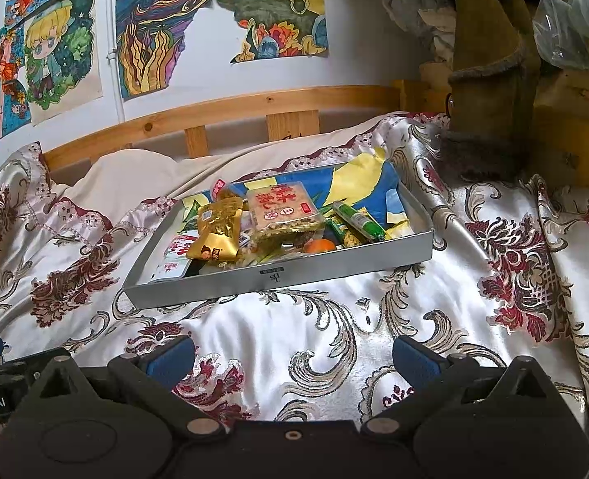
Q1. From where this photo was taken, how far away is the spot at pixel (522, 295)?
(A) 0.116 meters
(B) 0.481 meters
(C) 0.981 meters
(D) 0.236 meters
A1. (D)

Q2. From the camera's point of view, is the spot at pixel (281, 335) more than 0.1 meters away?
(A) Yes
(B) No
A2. (A)

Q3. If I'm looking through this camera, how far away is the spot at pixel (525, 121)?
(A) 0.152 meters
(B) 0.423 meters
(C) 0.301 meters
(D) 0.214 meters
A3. (C)

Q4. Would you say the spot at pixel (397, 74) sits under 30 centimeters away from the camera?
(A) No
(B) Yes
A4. (A)

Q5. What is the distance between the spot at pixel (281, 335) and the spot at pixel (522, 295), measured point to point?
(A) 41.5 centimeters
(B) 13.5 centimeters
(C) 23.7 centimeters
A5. (C)

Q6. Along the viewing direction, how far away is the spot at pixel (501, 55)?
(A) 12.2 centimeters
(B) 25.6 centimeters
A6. (B)

